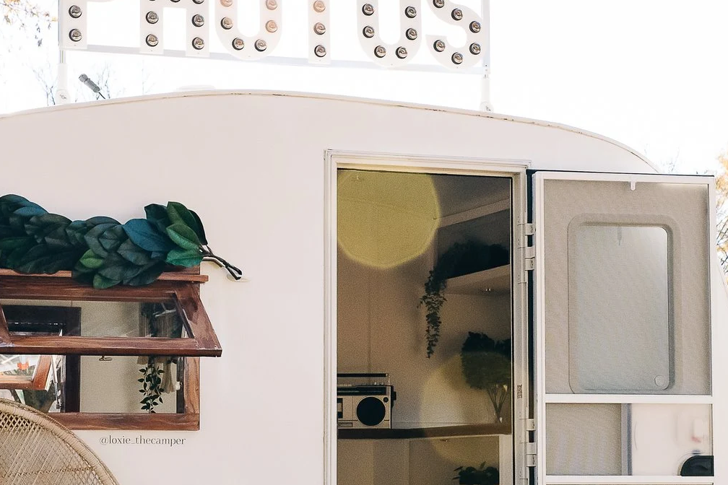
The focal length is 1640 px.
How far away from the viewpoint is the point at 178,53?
21.6 feet

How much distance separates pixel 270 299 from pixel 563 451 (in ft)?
4.28

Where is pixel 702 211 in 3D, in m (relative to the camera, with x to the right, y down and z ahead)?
(1.38, -0.13, 6.67)

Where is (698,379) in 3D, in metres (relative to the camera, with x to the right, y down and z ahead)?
(1.35, 0.55, 6.57)

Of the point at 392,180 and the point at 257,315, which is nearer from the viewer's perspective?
the point at 257,315

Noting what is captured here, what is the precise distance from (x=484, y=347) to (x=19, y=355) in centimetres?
304

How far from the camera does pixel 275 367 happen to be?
6.14 metres

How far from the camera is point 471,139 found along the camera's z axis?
648 cm

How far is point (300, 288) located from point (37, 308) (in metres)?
0.97

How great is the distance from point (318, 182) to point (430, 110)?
1.76 ft

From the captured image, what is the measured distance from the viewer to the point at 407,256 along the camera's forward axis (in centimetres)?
850

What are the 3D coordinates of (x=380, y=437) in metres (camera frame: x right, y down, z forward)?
(0.08, 1.02, 8.51)

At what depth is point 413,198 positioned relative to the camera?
8309 millimetres

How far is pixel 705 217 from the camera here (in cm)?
667

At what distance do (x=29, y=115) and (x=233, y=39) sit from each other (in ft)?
3.21

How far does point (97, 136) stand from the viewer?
6.09 metres

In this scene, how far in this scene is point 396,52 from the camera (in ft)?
22.3

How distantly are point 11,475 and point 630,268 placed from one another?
100 inches

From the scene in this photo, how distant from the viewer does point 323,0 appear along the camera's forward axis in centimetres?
675

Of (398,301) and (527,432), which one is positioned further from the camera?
(398,301)

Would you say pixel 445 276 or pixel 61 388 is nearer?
pixel 61 388
